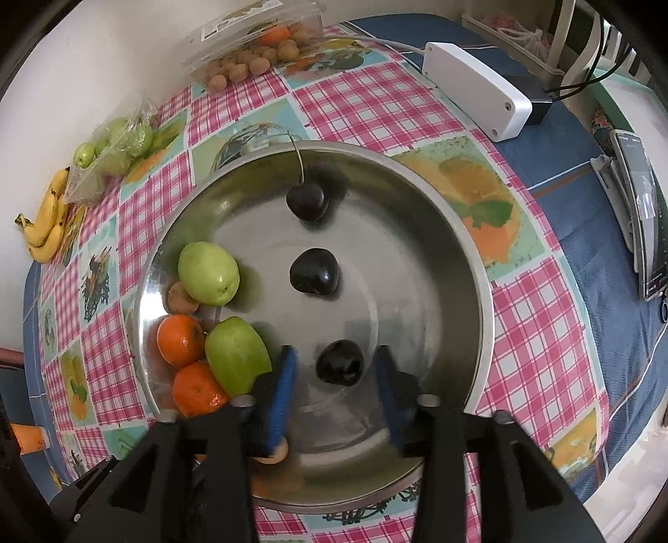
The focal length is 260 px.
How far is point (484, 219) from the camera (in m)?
0.15
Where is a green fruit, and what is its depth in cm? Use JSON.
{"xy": [237, 355], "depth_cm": 12.6}
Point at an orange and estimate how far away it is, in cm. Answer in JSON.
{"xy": [198, 393], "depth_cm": 12.8}
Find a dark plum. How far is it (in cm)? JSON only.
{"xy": [339, 364], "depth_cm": 12.6}
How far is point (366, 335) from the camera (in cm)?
14.9
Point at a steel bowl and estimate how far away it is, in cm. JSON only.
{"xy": [413, 289], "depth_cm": 14.6}
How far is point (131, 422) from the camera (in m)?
0.17
